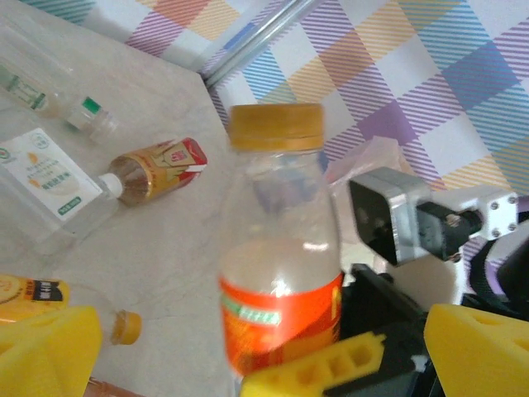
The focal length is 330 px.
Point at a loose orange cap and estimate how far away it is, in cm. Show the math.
Location: (125, 327)
Endpoints: (113, 326), (140, 331)
Size in the image = √((140 - 113)² + (331 - 326)²) = 27 px
Real size ≈ 2.7 cm
Depth = focal length × real size / size in the image = 330 × 2.7 / 27 = 33.0 cm
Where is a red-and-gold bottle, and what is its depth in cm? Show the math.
Location: (157, 169)
Endpoints: (150, 146), (167, 191)
Size in the image = √((167 - 150)² + (191 - 146)²) = 48 px
Real size ≈ 6.4 cm
Depth = focal length × real size / size in the image = 330 × 6.4 / 48 = 44.0 cm
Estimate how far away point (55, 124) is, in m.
0.399
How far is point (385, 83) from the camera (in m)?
0.646
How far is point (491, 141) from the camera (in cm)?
57.1
